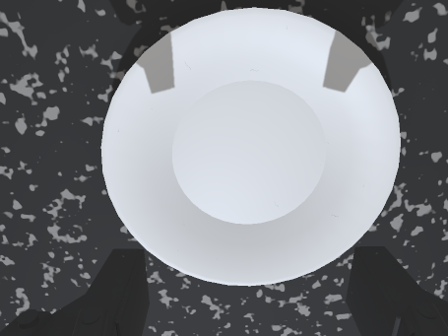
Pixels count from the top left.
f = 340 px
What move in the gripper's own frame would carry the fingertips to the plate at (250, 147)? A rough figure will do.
1 cm to the right, 2 cm up, 8 cm forward.
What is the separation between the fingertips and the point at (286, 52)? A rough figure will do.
10 cm.
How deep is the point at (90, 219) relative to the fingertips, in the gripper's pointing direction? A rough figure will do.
9 cm.
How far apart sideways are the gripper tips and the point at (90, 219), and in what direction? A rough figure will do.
9 cm to the left.
